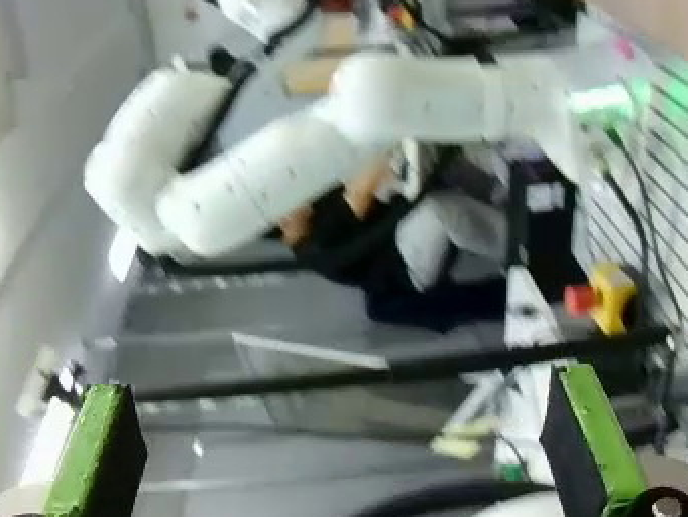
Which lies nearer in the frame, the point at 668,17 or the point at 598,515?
the point at 598,515

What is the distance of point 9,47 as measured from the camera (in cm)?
322.2

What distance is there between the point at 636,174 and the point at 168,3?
5.341 metres

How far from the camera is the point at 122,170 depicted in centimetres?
92.3

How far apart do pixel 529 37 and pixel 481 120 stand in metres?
1.822

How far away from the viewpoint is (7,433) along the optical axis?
3032 mm

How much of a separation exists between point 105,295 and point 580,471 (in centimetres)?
446.1

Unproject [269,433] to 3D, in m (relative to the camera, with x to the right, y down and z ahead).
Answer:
(-0.437, 1.048, 4.316)

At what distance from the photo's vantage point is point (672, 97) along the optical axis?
79.1cm

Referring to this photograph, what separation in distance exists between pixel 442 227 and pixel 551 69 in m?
2.126

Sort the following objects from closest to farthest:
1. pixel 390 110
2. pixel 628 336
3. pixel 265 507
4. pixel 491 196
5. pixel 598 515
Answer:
pixel 598 515
pixel 628 336
pixel 390 110
pixel 491 196
pixel 265 507

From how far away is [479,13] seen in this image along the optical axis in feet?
8.433

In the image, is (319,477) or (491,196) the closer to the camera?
(491,196)

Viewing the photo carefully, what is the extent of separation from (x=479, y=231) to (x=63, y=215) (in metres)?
2.253

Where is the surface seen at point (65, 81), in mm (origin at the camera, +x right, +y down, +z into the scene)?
(-1596, -1004, 3934)

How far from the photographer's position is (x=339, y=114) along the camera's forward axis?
887 mm

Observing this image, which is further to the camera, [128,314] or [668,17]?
[128,314]

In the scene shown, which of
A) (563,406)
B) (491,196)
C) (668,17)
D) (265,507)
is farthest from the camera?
(265,507)

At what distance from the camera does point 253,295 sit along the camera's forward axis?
4648mm

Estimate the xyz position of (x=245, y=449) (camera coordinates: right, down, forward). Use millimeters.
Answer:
(-578, 1144, 4280)

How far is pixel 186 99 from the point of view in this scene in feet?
3.334

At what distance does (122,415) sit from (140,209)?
2.736 feet

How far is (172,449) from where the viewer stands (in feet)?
13.981
